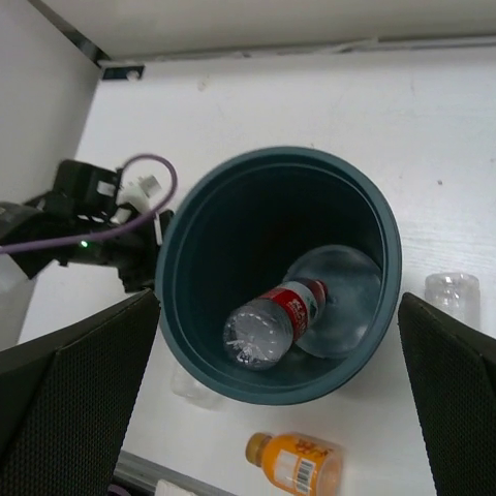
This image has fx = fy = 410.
<question>Say whether the bottle near x=299, y=464 is less than 70 cm from the pincer tips. Write 1 for yes and 0 for no.</question>
<answer>1</answer>
